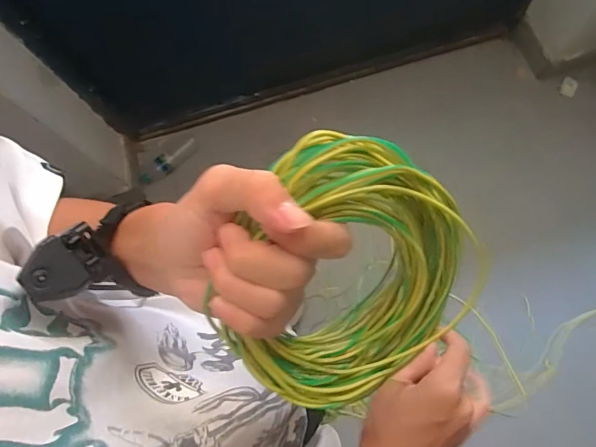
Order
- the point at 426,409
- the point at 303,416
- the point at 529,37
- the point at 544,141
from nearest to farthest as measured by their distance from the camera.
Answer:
the point at 426,409, the point at 303,416, the point at 529,37, the point at 544,141

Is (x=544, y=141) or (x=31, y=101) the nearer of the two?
(x=31, y=101)

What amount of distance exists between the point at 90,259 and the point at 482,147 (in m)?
1.952

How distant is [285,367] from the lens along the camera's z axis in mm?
231

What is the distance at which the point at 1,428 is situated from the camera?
0.184 metres

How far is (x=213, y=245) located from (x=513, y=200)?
202.0 cm

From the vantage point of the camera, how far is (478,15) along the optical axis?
5.021 feet

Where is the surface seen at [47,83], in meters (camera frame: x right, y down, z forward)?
(-0.644, -0.360, 1.128)

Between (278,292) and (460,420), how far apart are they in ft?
0.683

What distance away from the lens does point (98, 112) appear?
4.427 feet

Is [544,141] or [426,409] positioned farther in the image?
[544,141]

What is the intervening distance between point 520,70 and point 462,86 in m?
0.215

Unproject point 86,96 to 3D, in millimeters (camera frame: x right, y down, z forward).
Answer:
(-612, -367, 1270)

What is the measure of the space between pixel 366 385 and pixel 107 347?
0.162 m

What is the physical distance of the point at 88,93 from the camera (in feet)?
4.152

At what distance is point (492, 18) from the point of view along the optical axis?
5.060 ft

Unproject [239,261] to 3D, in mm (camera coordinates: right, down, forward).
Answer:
(-26, 17, 193)

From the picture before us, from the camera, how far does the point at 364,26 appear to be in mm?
1536

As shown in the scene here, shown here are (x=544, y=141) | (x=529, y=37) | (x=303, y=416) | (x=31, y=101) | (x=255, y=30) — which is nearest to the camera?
(x=303, y=416)

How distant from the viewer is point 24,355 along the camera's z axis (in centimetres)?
21.3

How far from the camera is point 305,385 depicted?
0.233 metres

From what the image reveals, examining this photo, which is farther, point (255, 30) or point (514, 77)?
point (514, 77)

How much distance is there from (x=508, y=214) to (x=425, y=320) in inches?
77.02
